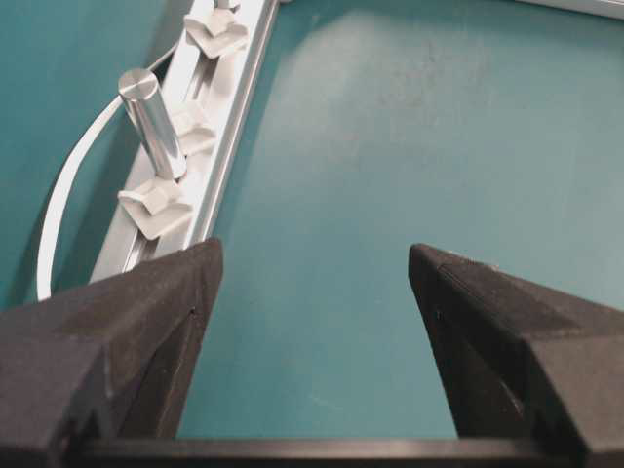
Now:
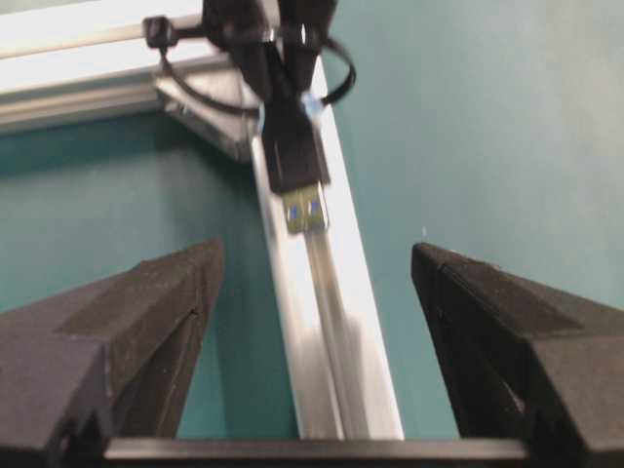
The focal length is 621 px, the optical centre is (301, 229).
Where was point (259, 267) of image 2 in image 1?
out of view
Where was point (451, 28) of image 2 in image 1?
out of view
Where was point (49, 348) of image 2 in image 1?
on the gripper
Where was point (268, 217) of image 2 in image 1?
out of view
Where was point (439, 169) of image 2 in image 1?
out of view
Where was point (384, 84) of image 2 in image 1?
out of view
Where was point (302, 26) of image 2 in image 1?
out of view
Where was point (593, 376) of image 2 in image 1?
on the gripper
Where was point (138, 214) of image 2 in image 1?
out of view
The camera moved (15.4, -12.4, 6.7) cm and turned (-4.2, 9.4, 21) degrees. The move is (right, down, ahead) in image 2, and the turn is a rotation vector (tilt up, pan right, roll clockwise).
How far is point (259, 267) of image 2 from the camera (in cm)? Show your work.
In image 1: out of view, so can't triangulate
Depth by eye ≈ 22.0 cm
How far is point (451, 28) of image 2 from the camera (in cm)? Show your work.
In image 1: out of view, so can't triangulate
Depth by eye ≈ 25.7 cm
